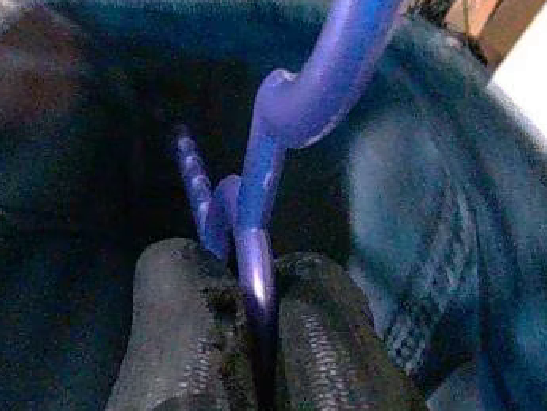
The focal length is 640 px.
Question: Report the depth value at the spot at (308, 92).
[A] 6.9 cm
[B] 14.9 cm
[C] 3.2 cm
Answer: [A]

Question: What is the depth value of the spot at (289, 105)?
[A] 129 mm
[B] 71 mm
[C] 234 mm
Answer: [B]

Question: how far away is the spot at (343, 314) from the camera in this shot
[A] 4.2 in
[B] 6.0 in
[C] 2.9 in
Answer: [C]

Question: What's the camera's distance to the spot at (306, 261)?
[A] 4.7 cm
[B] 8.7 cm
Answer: [B]

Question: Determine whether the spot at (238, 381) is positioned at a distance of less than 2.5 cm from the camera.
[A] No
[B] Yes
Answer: [A]

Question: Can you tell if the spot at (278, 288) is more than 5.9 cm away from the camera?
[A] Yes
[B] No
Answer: [A]

